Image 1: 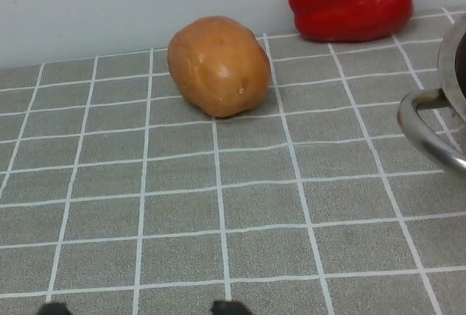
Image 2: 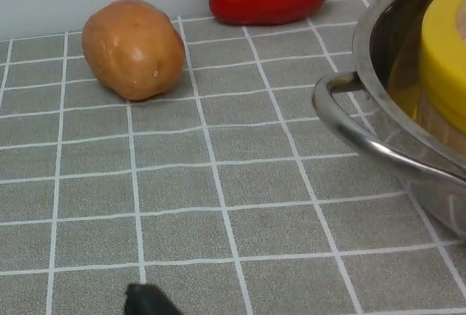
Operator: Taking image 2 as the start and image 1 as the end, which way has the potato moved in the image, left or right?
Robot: Right.
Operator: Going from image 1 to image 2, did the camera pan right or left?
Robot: Right.
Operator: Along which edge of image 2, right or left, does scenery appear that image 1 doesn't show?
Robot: Right.
